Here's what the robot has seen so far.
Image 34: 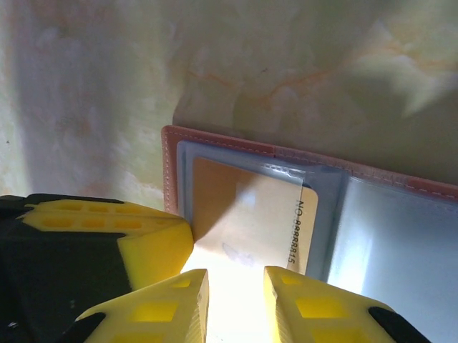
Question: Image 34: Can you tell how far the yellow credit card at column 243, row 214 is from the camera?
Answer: 112 mm

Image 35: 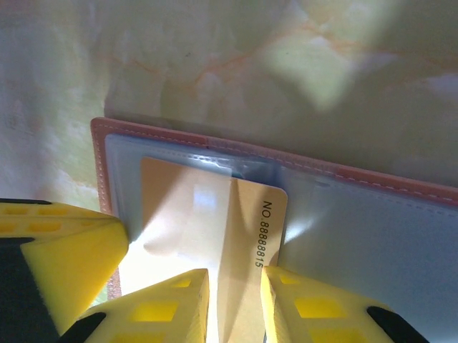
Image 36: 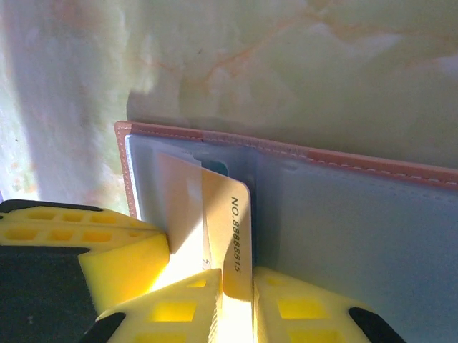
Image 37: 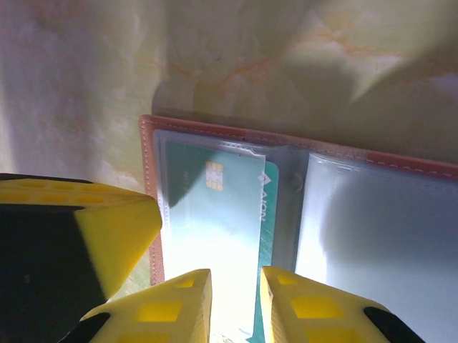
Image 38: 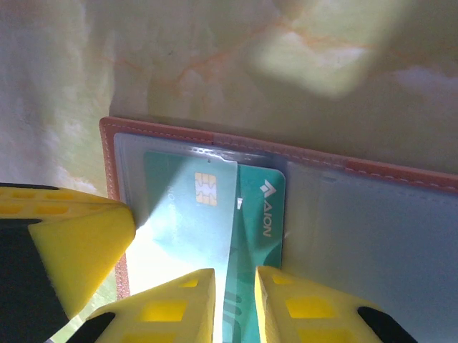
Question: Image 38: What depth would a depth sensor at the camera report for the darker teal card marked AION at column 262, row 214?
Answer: 89 mm

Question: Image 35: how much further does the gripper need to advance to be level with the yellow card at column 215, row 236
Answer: 16 mm

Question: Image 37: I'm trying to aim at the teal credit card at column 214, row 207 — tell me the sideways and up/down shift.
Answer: 9 mm left / 9 mm up

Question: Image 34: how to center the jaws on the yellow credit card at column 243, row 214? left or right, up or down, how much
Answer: 3 mm right / 10 mm up

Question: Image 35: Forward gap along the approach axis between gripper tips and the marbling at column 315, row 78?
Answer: 11 mm

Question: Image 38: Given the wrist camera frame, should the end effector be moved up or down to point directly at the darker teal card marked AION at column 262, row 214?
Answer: up

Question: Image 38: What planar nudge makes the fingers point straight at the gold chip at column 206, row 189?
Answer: 10 mm left / 26 mm up

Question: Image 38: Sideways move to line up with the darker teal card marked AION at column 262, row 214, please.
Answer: 8 mm right

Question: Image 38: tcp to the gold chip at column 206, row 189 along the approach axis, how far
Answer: 17 mm

